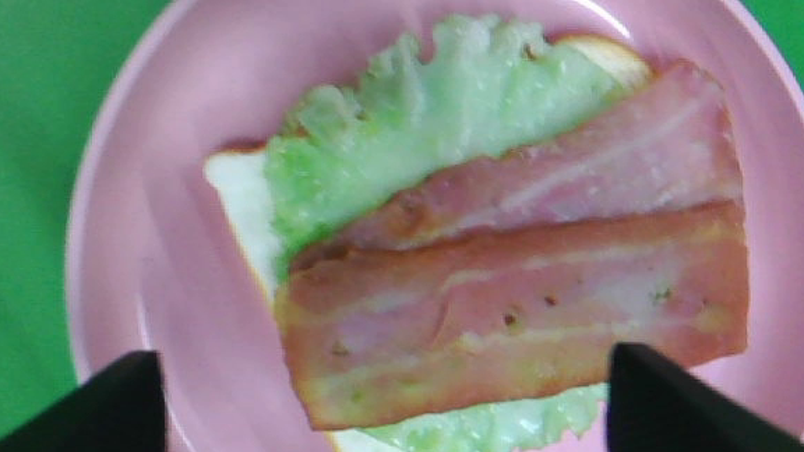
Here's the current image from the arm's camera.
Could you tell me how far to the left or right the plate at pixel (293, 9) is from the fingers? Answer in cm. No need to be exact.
2 cm left, more or less.
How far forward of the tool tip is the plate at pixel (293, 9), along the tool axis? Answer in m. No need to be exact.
Still 0.09 m.
